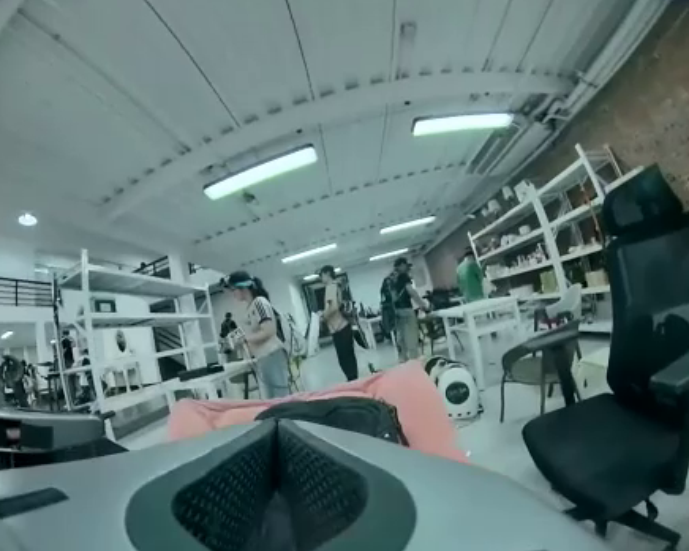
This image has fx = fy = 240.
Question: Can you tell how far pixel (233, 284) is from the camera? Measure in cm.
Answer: Approx. 189 centimeters

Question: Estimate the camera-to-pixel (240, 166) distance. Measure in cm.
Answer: Approx. 255 centimeters

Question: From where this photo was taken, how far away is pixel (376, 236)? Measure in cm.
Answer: Approx. 594 centimeters

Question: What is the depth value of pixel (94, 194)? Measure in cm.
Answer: Approx. 175 centimeters

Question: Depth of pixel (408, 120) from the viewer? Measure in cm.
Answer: Approx. 270 centimeters

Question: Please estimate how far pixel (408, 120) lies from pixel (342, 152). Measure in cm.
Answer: Approx. 89 centimeters

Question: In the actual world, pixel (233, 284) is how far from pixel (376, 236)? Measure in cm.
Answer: Approx. 453 centimeters

